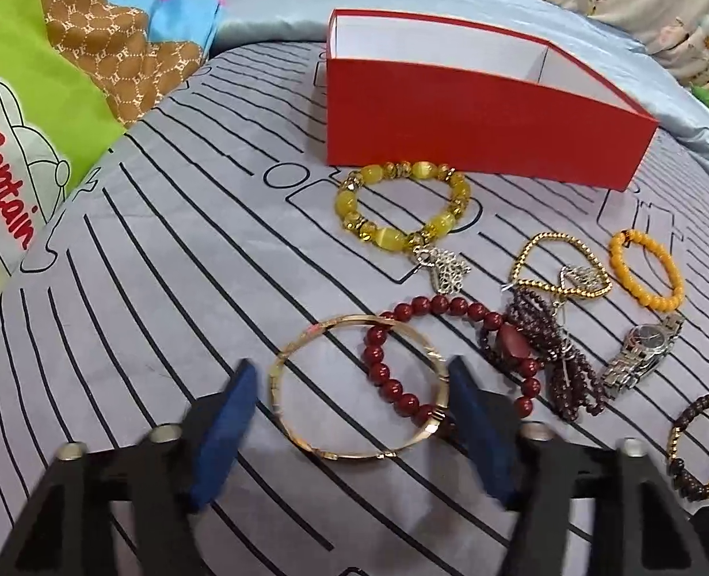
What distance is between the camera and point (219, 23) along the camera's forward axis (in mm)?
332

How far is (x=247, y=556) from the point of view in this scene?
85 millimetres

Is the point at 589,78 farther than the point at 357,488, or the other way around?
the point at 589,78

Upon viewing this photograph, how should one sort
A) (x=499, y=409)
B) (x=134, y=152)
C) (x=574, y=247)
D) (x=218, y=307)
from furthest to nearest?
(x=134, y=152) → (x=574, y=247) → (x=218, y=307) → (x=499, y=409)

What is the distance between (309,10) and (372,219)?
37.4cm

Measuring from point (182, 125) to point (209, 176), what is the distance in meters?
0.080

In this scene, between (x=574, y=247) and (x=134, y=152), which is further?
(x=134, y=152)

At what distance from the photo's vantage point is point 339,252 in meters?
0.158

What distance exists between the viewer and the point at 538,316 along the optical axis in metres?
0.135

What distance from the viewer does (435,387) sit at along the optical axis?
124mm

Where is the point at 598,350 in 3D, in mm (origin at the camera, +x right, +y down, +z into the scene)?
(113, 30, 134)

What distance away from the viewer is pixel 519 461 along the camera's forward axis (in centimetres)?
6.8

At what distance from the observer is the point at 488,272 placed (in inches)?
6.16

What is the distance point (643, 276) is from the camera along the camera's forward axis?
6.31 inches

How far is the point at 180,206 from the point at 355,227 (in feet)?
0.311

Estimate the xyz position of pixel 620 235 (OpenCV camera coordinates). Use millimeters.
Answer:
(162, -30, 169)

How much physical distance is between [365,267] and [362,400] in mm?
59
